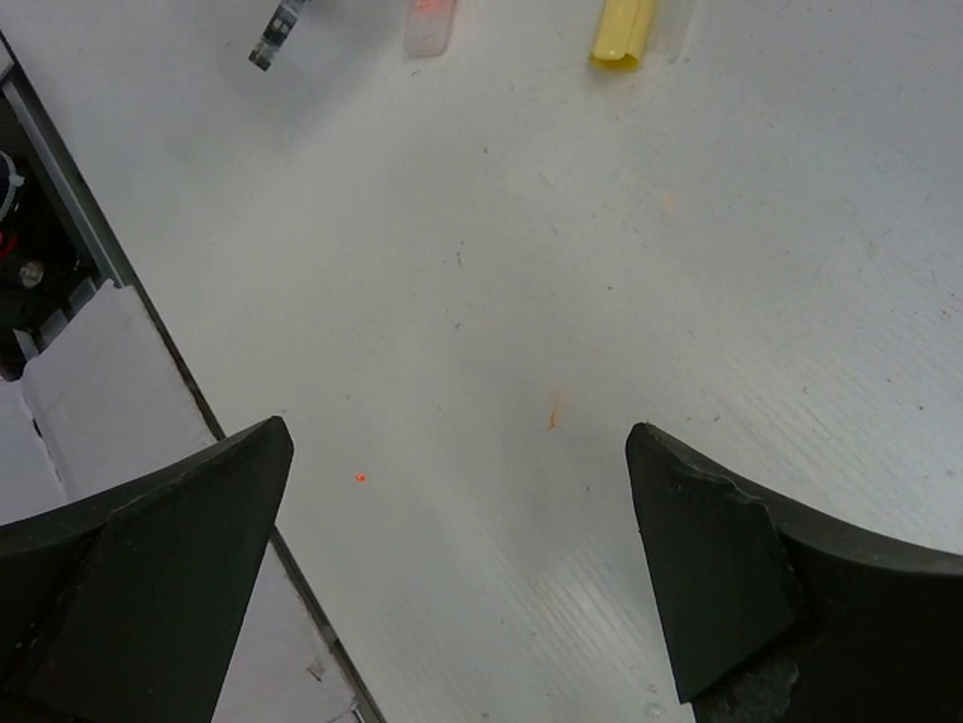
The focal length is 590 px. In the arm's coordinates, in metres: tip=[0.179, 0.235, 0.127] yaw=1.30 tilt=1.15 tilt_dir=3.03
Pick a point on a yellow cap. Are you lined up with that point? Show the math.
Yellow cap: pixel (620, 38)
Where the gripper would land, going straight down: (555, 468)
Offset right in the picture: about 0.040 m
Offset up in the picture: about 0.185 m
Picture right, in the arm's axes = (cos(yaw), sin(yaw)) = (cos(1.30), sin(1.30)) = (0.267, 0.964)
Picture up, in the arm's axes = (-sin(yaw), cos(yaw)) = (-0.964, 0.267)
Move = offset right * picture right + offset up * picture up = 0.040 * (0.267, 0.964) + 0.185 * (-0.964, 0.267) = (-0.168, 0.088) m
Goal = tip + move = (0.179, 0.235) + (-0.168, 0.088) = (0.011, 0.323) m
Length of the move = sqrt((-0.168)^2 + 0.088^2) = 0.190 m
Lined up (within 0.02 m)? 0.190 >= 0.02, so no
